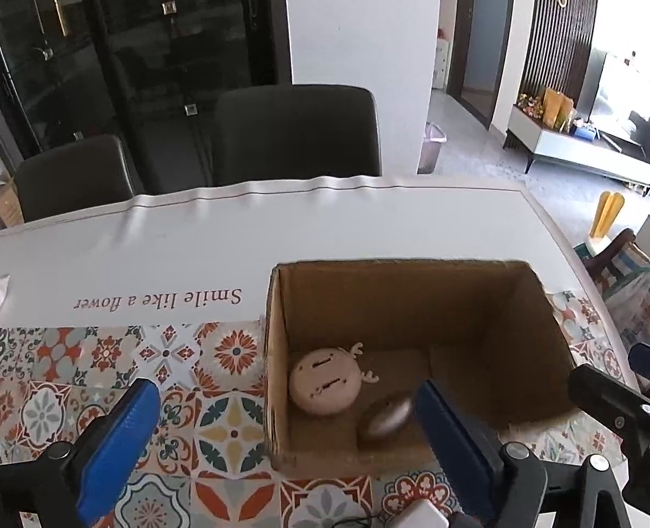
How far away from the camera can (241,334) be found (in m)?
0.39

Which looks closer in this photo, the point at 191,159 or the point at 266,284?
the point at 266,284

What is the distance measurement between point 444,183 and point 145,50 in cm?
132.4

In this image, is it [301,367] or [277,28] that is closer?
[301,367]

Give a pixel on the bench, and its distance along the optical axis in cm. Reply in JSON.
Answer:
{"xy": [344, 213], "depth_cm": 54.3}

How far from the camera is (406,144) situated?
149.9 cm

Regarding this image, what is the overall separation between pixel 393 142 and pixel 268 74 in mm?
648

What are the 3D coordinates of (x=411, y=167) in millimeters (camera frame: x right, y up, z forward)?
(440, 486, 1600)

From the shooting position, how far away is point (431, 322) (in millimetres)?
322

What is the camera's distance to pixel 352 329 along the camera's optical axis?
32.1 centimetres

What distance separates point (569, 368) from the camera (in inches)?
8.02

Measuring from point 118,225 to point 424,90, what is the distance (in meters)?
1.33

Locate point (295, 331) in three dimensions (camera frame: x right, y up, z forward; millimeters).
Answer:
(-28, -65, 318)

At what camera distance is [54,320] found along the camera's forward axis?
385 millimetres

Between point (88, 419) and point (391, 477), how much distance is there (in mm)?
358

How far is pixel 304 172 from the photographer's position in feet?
2.46

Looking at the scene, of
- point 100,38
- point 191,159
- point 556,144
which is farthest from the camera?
point 556,144

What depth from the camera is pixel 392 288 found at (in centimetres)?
27.8

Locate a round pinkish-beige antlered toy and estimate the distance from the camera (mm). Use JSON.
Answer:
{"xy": [325, 380], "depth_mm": 303}
